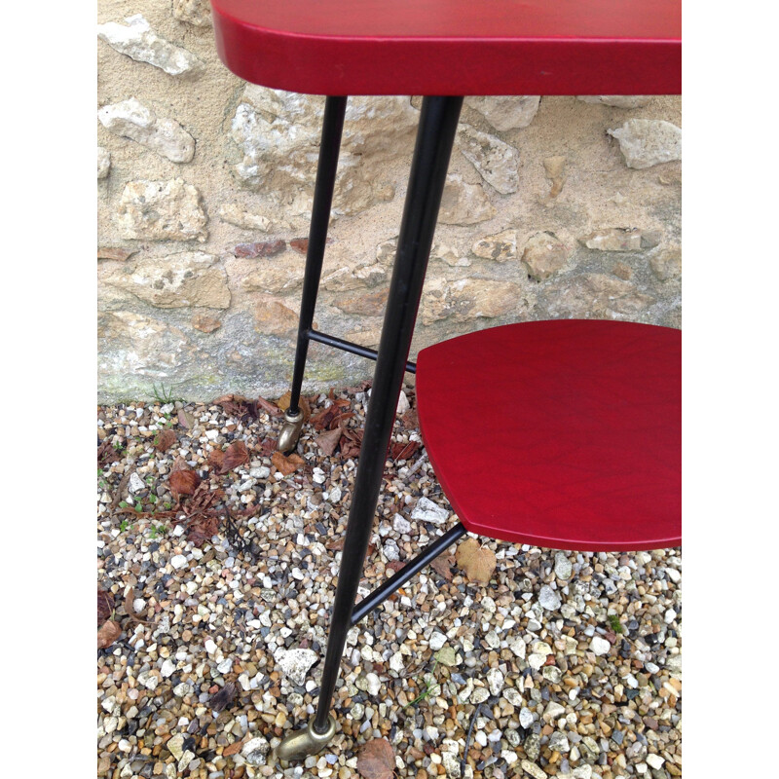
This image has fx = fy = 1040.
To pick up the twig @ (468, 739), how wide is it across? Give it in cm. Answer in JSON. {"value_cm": 0.4}
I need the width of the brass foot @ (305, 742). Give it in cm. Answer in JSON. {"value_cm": 2.6}
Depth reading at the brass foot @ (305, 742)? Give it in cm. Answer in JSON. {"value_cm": 102.9}
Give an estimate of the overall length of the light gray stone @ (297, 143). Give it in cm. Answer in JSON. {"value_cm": 20.1}
